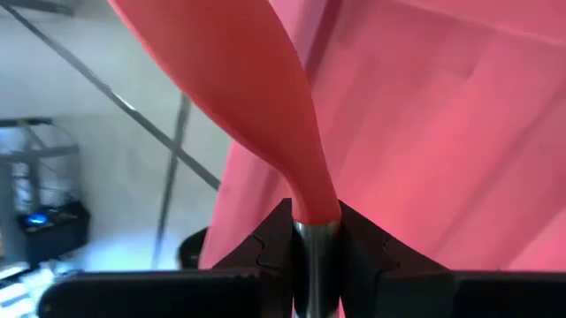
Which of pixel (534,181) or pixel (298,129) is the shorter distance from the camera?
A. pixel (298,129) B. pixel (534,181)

A

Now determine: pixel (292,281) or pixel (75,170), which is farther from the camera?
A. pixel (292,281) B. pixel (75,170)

B

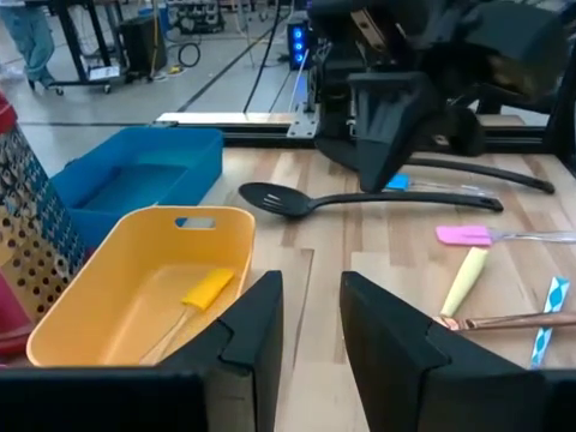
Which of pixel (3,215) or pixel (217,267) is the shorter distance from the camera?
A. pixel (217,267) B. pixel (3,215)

B

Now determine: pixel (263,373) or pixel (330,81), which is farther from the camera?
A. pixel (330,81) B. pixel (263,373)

A

